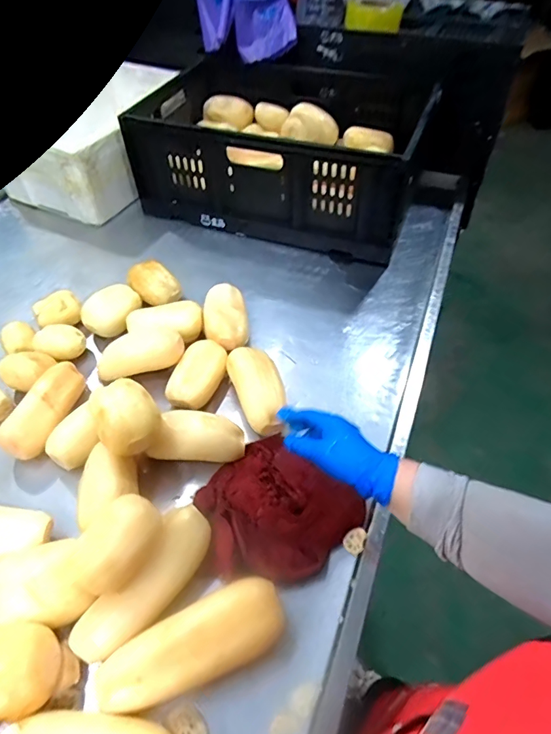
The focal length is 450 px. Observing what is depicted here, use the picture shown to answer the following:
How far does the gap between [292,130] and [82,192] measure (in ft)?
1.62

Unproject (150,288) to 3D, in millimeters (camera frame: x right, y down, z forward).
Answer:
(-233, -147, 836)

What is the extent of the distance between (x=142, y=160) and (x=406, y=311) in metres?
0.67

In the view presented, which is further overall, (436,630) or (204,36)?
(436,630)

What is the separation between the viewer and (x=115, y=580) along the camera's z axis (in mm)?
463

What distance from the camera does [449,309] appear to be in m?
1.84

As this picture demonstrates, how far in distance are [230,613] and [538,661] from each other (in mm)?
329

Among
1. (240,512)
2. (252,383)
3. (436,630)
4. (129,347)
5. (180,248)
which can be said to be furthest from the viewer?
(436,630)

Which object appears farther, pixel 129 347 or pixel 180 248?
pixel 180 248

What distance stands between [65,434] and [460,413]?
4.645 feet

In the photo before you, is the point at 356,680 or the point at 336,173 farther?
the point at 356,680

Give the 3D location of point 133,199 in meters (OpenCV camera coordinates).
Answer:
(-0.347, -0.410, 1.098)

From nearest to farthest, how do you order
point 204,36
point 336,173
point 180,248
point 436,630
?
point 336,173, point 180,248, point 204,36, point 436,630

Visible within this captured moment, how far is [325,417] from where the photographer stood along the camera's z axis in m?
0.55

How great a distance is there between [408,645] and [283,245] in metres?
1.16

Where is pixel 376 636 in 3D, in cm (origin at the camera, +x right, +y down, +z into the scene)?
(29.4, 78.4, 130.5)

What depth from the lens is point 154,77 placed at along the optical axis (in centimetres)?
123.7

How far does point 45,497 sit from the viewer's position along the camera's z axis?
62.5 centimetres

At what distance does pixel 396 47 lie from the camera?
3.385ft

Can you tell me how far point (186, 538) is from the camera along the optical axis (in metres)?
0.52

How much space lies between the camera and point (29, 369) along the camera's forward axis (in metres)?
0.71

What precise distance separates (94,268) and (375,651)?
1285mm

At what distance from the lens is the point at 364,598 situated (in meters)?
0.51
